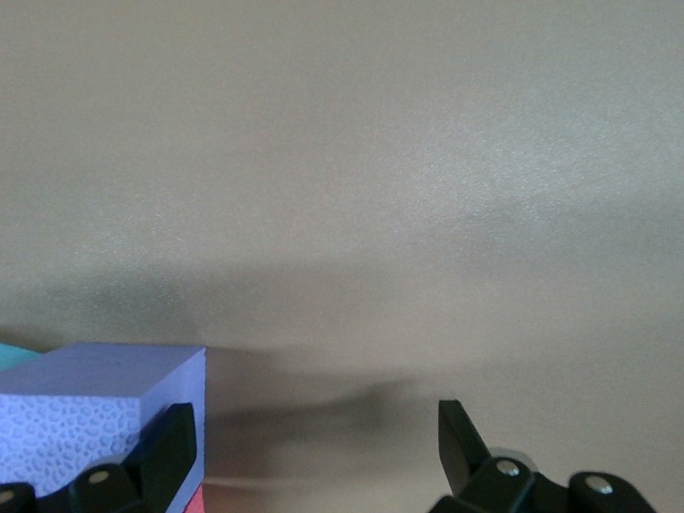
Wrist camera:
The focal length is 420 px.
[request] Find the depth of the purple block at (77, 405).
[reply] 4.9 in
[request] Tell me whether the purple block at (77, 405) is left or right of the end effector.
[reply] left
